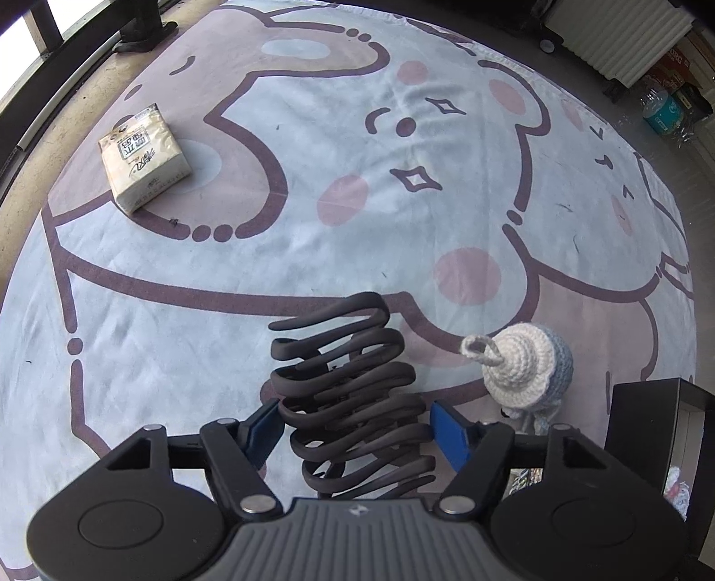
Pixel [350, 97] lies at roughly 24.7 centimeters from the camera.
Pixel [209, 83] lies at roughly 23.5 centimeters from the camera.
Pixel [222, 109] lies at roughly 22.6 centimeters from the camera.
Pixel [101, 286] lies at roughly 17.3 centimeters from the camera.
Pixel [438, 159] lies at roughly 23.9 centimeters from the camera.
